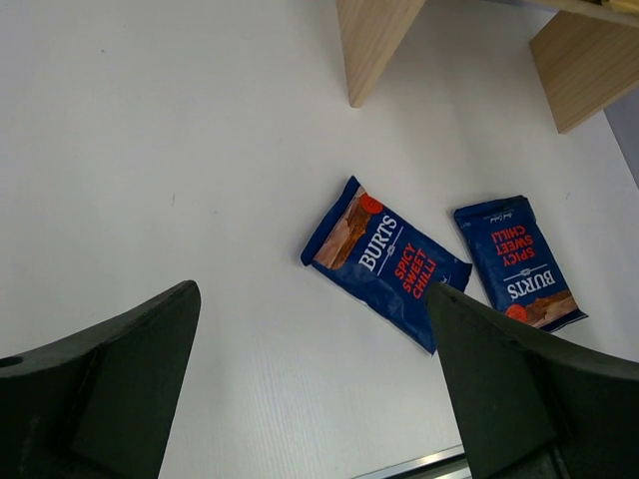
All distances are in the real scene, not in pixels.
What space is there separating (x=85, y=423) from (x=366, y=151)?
19.35 inches

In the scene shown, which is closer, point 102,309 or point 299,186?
point 102,309

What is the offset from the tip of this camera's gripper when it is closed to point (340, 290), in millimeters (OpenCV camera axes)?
(25, 36, 301)

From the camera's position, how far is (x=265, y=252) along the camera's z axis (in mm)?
438

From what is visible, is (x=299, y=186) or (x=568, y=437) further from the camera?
(x=299, y=186)

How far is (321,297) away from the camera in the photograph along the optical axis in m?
0.440

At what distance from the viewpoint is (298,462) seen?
0.379 meters

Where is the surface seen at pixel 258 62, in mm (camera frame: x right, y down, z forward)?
(-85, -245, 523)

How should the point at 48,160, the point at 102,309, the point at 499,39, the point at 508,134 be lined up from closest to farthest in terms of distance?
the point at 102,309, the point at 48,160, the point at 508,134, the point at 499,39

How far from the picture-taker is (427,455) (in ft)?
1.374

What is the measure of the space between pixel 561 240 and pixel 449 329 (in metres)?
0.558

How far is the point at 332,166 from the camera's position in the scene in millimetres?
503

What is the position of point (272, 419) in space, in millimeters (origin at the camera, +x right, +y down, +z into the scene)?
(-49, 175, 384)

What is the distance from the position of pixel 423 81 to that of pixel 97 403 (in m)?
0.635

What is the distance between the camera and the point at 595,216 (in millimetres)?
623

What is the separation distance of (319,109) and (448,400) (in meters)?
0.401

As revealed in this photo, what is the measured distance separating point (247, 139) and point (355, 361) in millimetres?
294

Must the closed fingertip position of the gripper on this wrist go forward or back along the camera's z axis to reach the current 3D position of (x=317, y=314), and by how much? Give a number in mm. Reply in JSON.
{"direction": "forward", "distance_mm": 283}

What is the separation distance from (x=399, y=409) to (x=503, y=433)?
365 mm

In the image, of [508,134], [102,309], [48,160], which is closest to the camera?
[102,309]

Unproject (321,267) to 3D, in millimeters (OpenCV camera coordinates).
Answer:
(1, 27, 431)

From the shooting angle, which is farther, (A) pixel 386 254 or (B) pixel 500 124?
(B) pixel 500 124

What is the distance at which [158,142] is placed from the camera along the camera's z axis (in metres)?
0.443

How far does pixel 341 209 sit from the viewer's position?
463 millimetres

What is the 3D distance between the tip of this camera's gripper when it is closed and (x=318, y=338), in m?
0.288

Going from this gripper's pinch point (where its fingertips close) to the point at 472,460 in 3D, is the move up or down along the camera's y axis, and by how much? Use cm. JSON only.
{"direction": "down", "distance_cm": 4.2}

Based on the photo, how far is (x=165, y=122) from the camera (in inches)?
17.89
